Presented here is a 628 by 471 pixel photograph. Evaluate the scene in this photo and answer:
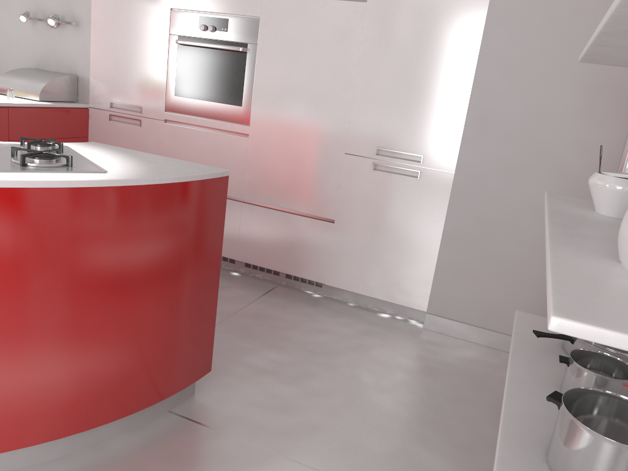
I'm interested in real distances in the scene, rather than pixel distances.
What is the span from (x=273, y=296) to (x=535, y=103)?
1.71 metres

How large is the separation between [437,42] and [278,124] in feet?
3.15

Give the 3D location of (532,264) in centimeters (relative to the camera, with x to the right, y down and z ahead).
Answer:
(109, 14, 272)

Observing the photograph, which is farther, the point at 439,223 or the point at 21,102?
the point at 21,102

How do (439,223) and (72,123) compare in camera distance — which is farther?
(72,123)

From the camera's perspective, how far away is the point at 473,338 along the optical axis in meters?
2.89

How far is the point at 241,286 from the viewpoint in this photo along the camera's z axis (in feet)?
10.6

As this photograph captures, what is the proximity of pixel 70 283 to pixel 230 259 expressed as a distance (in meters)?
1.97

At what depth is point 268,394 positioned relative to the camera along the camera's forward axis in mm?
2167

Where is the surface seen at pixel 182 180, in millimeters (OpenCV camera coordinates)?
(-408, -170, 1685)

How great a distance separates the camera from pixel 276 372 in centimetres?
233

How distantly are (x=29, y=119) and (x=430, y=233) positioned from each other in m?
2.40

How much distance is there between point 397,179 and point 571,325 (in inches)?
84.2

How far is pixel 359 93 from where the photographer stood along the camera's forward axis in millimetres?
2876

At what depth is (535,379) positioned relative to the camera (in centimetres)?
170

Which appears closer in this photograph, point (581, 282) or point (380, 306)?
point (581, 282)

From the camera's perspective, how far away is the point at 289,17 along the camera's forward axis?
9.64 feet

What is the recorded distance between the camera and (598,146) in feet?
8.21

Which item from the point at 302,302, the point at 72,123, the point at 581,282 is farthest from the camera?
the point at 72,123

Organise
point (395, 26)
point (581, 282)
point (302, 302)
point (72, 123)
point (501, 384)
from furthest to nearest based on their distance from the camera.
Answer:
1. point (72, 123)
2. point (302, 302)
3. point (395, 26)
4. point (501, 384)
5. point (581, 282)

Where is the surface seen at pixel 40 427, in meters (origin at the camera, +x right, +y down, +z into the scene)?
(-0.79, 0.55, 1.57)

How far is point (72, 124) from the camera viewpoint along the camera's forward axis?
137 inches

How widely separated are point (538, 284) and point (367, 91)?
1317mm
